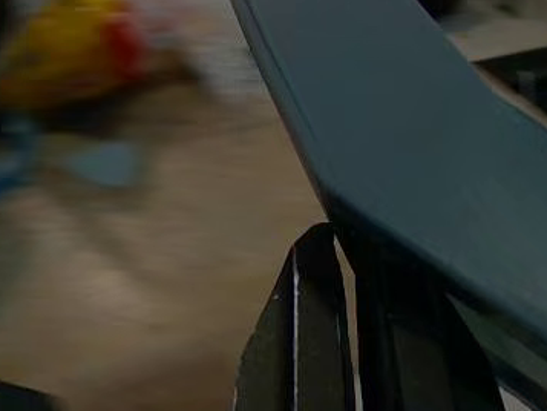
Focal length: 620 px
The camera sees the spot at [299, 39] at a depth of 9.9 cm.
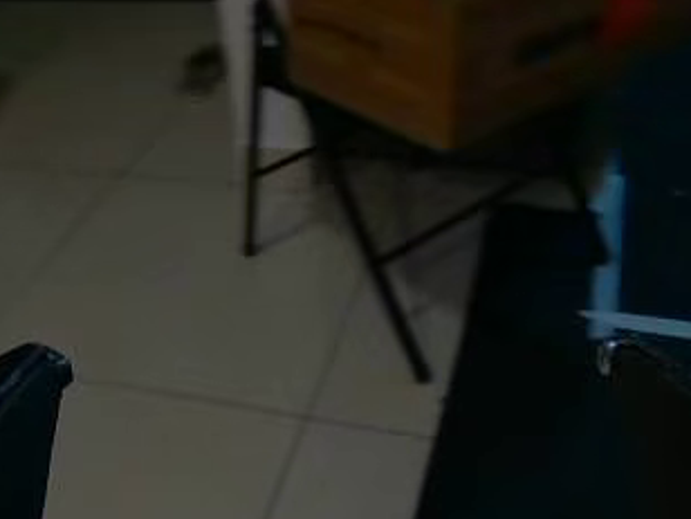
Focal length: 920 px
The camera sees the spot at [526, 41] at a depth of 95.0 cm.
